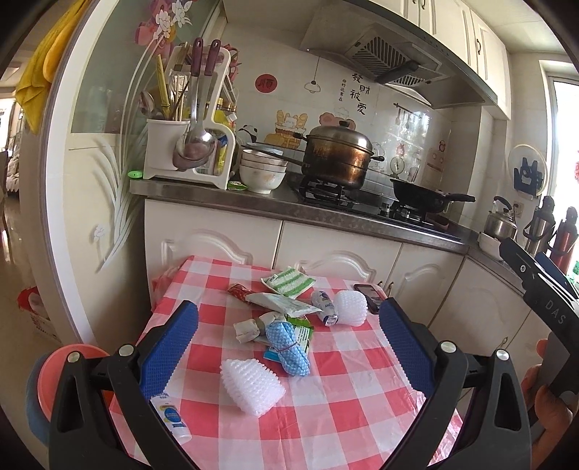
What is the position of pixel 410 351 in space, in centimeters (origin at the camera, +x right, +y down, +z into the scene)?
(4.9, 4.6, 7.4)

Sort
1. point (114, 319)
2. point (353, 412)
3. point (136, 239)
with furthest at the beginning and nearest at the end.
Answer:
point (136, 239)
point (114, 319)
point (353, 412)

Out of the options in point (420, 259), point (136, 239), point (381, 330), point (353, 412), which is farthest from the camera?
point (420, 259)

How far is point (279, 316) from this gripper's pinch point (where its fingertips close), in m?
0.269

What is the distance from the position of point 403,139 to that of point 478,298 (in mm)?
931

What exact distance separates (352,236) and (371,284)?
0.580 ft

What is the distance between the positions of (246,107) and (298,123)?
0.868 ft

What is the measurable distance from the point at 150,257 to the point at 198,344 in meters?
0.391

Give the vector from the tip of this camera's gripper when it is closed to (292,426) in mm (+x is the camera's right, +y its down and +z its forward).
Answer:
(2, 231, 102)

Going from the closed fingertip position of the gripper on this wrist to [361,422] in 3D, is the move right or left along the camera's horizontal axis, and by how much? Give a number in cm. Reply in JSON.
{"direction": "right", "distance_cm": 11.0}

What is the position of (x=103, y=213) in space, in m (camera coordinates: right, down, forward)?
(-0.499, -0.070, 0.433)

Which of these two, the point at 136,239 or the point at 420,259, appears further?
the point at 420,259

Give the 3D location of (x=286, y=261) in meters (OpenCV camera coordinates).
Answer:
(-0.014, 0.067, 0.656)

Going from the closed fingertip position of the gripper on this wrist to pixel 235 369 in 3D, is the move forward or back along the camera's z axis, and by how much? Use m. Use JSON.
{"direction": "forward", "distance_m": 0.128}

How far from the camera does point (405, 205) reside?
3.009 feet

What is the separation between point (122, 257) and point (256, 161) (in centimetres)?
52.8

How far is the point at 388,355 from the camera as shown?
397 millimetres

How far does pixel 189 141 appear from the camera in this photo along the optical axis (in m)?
0.431

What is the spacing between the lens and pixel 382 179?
3.751ft

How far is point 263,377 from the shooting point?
10.20 inches

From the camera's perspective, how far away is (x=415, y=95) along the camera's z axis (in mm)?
945

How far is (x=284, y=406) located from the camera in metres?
0.265

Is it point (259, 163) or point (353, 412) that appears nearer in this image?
point (353, 412)

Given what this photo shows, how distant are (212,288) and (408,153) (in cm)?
123.1

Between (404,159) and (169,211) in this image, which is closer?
(169,211)

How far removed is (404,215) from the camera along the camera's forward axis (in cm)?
75.9

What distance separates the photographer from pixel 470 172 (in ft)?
3.046
